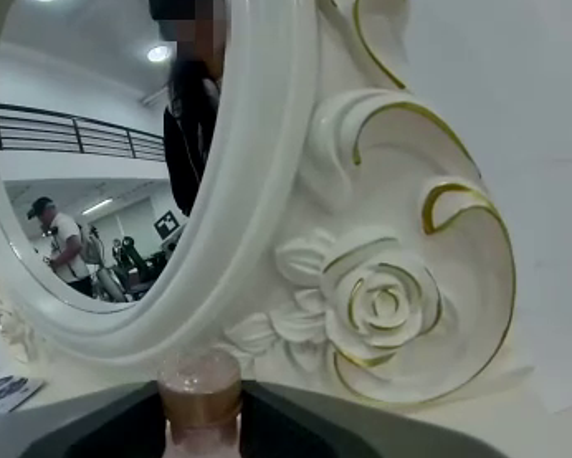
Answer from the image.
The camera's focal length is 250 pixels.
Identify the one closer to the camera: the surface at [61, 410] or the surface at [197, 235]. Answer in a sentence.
The surface at [61, 410] is closer.
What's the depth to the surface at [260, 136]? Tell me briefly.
Somewhere near 12.7 cm.
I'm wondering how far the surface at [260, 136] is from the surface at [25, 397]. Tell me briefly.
Somewhere around 41.6 cm.
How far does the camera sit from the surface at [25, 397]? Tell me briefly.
About 16.2 cm from the camera.
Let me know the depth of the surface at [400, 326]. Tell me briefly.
12.6 cm from the camera.
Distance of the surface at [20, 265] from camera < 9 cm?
no
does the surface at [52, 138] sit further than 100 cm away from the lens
yes
